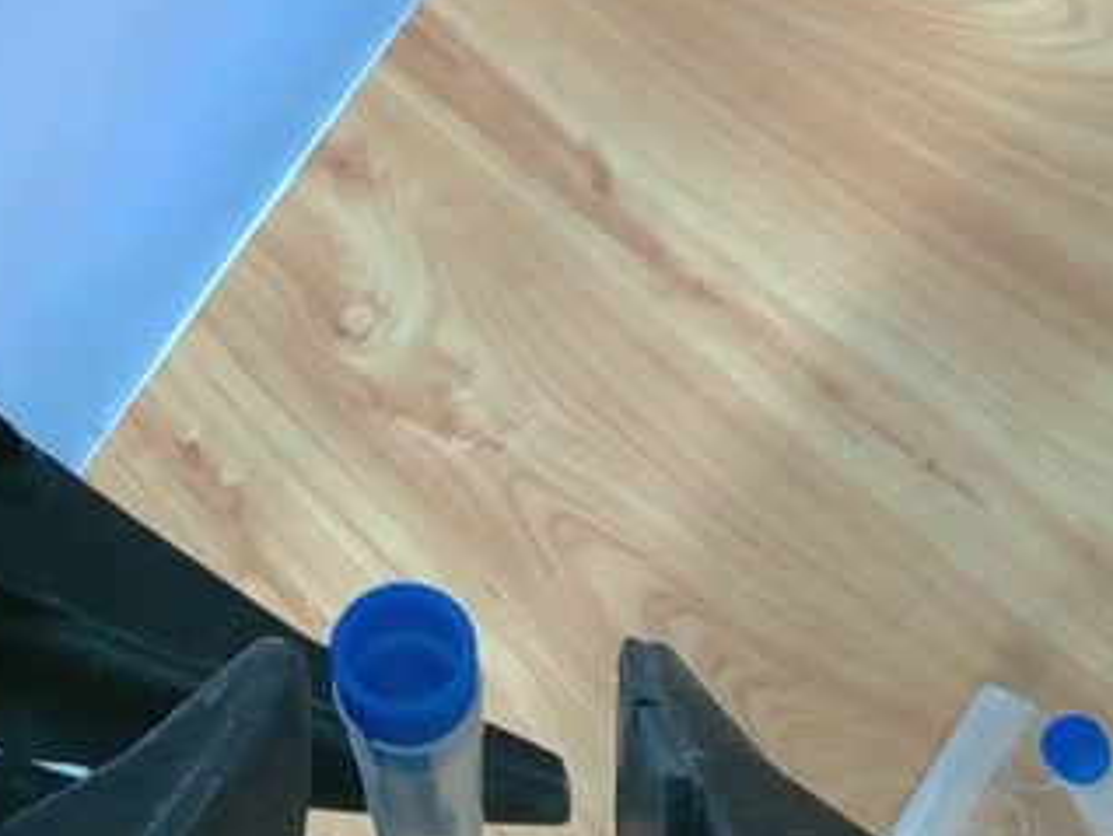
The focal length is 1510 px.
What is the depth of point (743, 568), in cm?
43.6
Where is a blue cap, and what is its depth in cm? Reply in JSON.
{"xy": [407, 669], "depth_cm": 13.6}
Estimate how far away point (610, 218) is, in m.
0.485
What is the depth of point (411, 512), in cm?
50.1
